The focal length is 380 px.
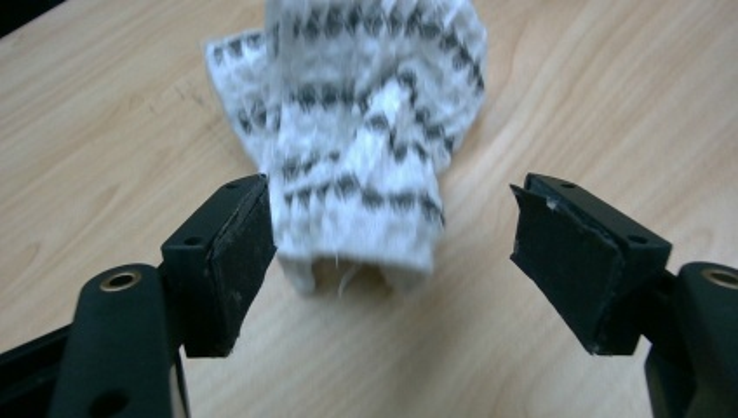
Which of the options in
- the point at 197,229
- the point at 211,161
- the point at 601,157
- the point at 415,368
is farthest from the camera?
the point at 211,161

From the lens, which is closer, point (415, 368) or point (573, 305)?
point (573, 305)

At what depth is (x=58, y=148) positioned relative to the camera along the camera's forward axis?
24.7 cm

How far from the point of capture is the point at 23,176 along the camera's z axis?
0.24 m

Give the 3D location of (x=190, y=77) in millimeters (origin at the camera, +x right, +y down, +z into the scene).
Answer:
(-124, -91, 260)

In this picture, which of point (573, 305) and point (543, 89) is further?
point (543, 89)

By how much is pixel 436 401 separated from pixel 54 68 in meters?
0.36

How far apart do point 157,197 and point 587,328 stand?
21.3 cm

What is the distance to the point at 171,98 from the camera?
0.829 ft

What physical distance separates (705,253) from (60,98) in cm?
39.4

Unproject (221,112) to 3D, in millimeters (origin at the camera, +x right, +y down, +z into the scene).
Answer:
(-92, -61, 235)

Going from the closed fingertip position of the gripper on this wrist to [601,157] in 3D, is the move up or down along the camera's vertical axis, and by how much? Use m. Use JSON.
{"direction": "up", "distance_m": 0.026}

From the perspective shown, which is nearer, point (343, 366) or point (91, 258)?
point (343, 366)

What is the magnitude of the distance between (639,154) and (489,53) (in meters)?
0.10

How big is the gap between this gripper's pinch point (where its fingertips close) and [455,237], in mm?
65

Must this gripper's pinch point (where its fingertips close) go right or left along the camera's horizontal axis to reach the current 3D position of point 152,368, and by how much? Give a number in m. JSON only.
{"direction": "left", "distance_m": 0.040}

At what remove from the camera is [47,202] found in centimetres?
22.4

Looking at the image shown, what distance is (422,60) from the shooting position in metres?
0.18

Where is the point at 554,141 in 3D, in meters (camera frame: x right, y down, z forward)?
(0.091, -0.033, 0.185)

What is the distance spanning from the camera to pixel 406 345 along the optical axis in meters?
0.15

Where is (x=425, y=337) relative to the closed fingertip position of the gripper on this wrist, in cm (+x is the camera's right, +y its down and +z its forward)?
(1.3, 4.9, 3.9)

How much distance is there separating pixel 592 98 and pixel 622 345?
157mm

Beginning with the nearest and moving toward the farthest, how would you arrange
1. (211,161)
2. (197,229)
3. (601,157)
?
(197,229), (601,157), (211,161)

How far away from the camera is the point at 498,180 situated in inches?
7.07

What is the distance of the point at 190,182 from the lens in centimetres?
21.2

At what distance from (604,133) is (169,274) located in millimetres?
195

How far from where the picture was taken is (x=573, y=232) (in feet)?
0.28
